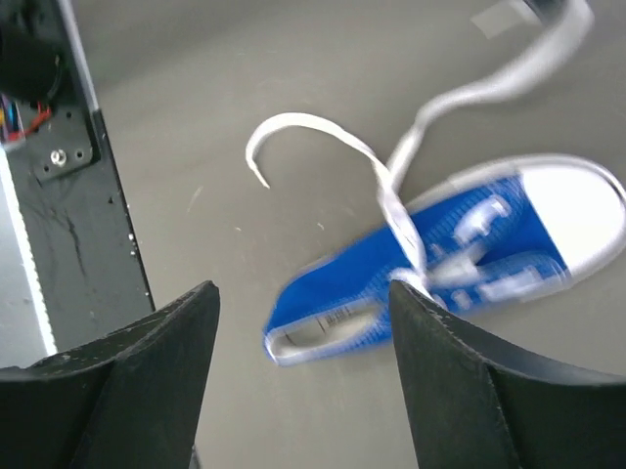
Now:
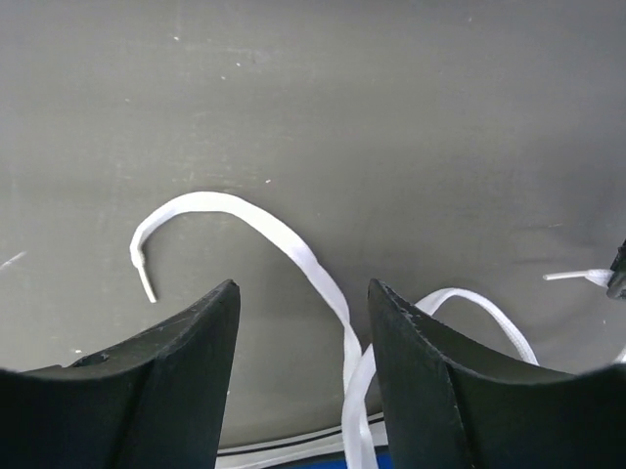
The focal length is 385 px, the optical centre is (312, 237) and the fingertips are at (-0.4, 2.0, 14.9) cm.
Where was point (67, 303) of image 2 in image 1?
[227, 204]
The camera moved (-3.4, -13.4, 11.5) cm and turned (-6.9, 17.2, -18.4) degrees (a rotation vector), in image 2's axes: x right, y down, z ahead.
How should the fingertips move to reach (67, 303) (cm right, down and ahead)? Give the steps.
Same point in image 1: (227, 204)
Lens distortion: small
With the camera's turn undone = (227, 204) rotated by (6.9, -17.2, 18.4) degrees = (117, 101)
Disparity in y = 101 - 303 = -202 px
Pixels from centre = 101 - 237 = -136 px
Depth = (focal length * move down - pixels from centre * move ahead) / disparity = (385 * (-13.4) - (-136) * 11.5) / (-202) = (-5159 - (-1564)) / (-202) = -3595 / (-202) = 17.8 cm
Right of the camera: about -11.5 cm
Down from the camera: about 3.1 cm
Offset = (right, down, depth) - fingertips = (-11.5, 3.1, 17.8) - (-0.4, 2.0, 14.9) = (-11.1, 1.1, 2.9) cm
Is that point where the fingertips would close? no
